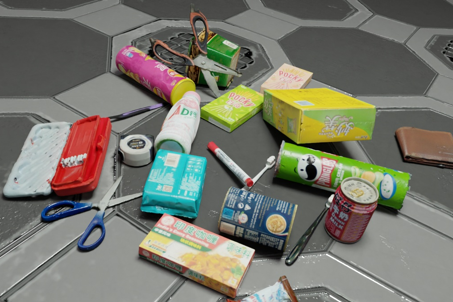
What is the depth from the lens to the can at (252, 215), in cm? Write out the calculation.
Edge pixels: (221, 208), (291, 228)
Actual size across the view ≈ 11.4 cm
Size in pixels = sqrt((291 - 221)^2 + (228 - 208)^2) = 73 px
Focal length ≈ 410 px
Distance from the camera = focal length * actual size / size in pixels = 410 * 11.4 / 73 = 64.0 cm
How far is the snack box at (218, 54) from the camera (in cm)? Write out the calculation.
Edge pixels: (210, 29), (199, 83)
Actual size across the view ≈ 13.6 cm
Size in pixels = sqrt((210 - 199)^2 + (83 - 29)^2) = 55 px
Distance from the camera = focal length * actual size / size in pixels = 410 * 13.6 / 55 = 101.4 cm
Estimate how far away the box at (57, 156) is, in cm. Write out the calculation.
Edge pixels: (4, 195), (109, 119)
Actual size across the view ≈ 23.3 cm
Size in pixels = sqrt((109 - 4)^2 + (195 - 119)^2) = 130 px
Distance from the camera = focal length * actual size / size in pixels = 410 * 23.3 / 130 = 73.5 cm
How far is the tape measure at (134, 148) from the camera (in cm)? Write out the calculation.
Edge pixels: (118, 150), (154, 150)
Actual size across the view ≈ 6.7 cm
Size in pixels = 154 - 118 = 36 px
Distance from the camera = focal length * actual size / size in pixels = 410 * 6.7 / 36 = 76.3 cm
